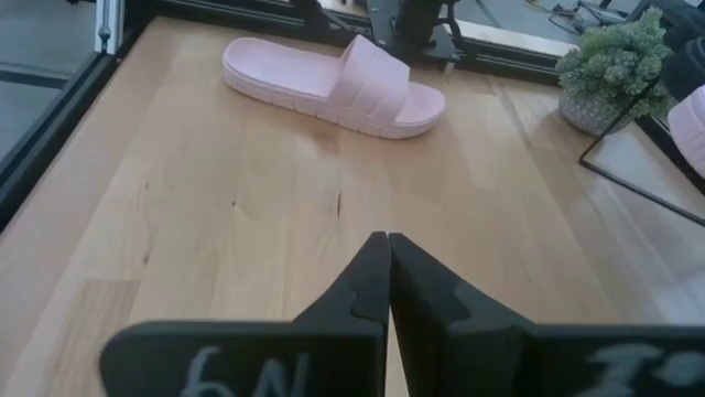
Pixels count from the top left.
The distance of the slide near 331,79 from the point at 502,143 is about 8.7 inches.
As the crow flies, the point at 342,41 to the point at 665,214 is 18.0 inches.
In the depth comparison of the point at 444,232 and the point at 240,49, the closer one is the point at 444,232.
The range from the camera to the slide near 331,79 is 15.5 inches.
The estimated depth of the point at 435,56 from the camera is 19.8 inches.
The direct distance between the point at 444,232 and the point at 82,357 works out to 10.7 inches.
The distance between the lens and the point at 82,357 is 7.9 inches.
